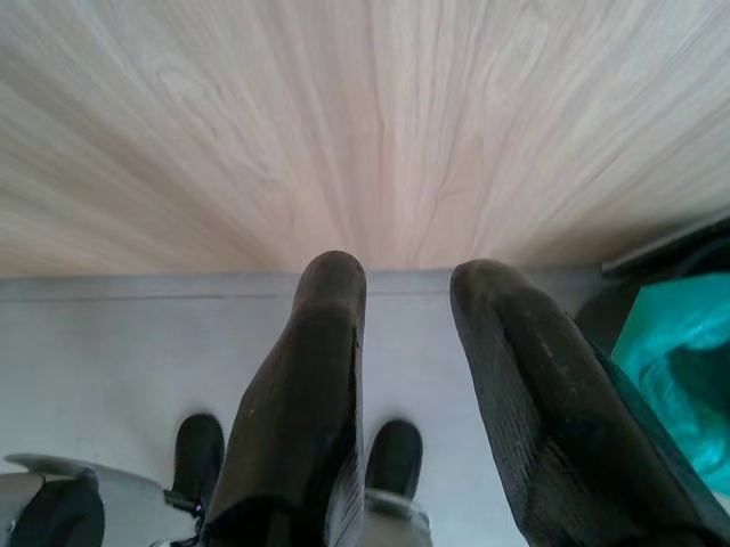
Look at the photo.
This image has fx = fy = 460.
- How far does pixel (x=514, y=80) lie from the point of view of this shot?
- Roughly 22.8cm.
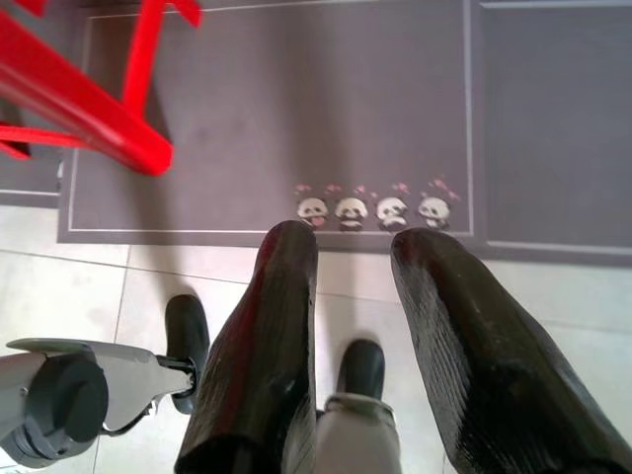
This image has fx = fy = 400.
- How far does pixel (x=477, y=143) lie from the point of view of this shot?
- Roughly 63.7cm.
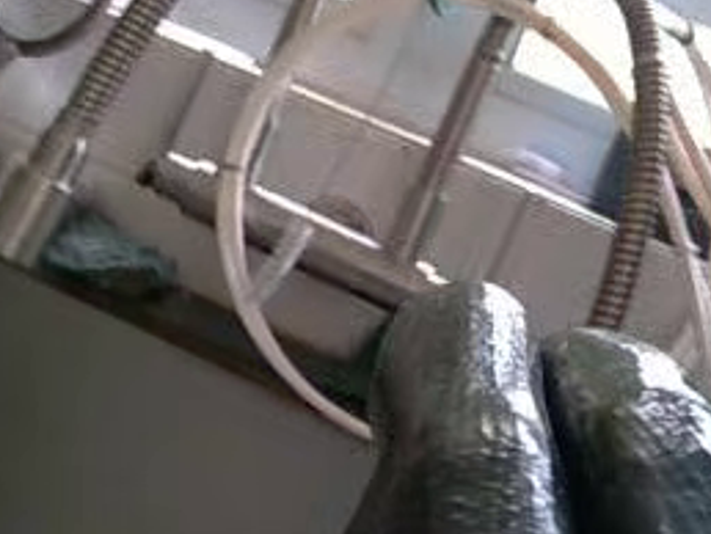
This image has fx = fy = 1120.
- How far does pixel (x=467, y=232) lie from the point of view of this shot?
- Roughly 56.3cm.
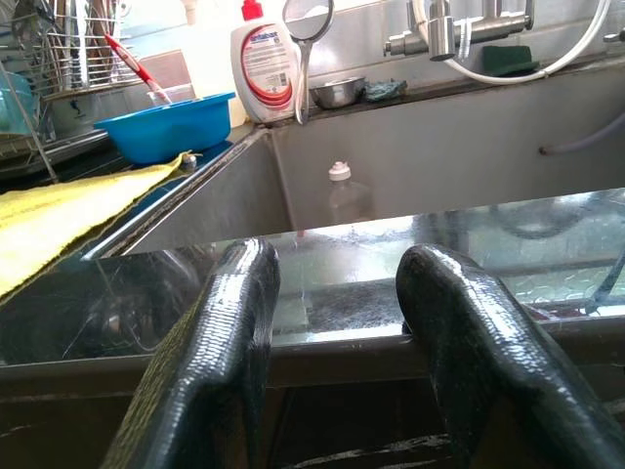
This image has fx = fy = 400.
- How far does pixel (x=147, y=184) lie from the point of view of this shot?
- Roughly 34.7cm.
